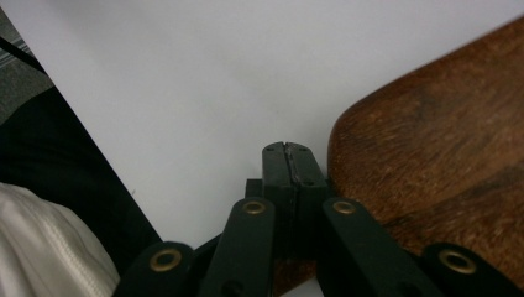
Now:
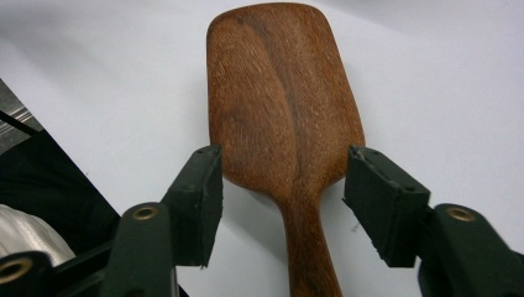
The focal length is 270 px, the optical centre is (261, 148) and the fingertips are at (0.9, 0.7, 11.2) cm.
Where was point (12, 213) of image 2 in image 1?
[38, 208]
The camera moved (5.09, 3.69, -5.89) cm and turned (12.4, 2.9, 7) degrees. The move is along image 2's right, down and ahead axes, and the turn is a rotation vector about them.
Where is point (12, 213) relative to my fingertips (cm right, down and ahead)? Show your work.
Same point in image 1: (38, 208)
Lens distortion: small
Without the rotation = (38, 208) rotated by (-12.4, -2.9, -7) degrees = (6, 311)
Parallax in y = 311 - 213 = 98 px
Pixels from centre = 311 - 148 = 163 px
Depth = (focal length * move down - pixels from centre * move ahead) / parallax = (270 * 3.69 - 163 * (-5.89)) / 98 = (996.3 - (-960.07)) / 98 = 1956.37 / 98 = 20.0 cm
Right of the camera ≈ -18.6 cm
Down from the camera ≈ 4.9 cm
From the fingertips = (right, down, depth) - fingertips = (-18.6, 4.9, 20.0) - (0.9, 0.7, 11.2) = (-19.5, 4.2, 8.8) cm
Would the fingertips close on that exact spot? no
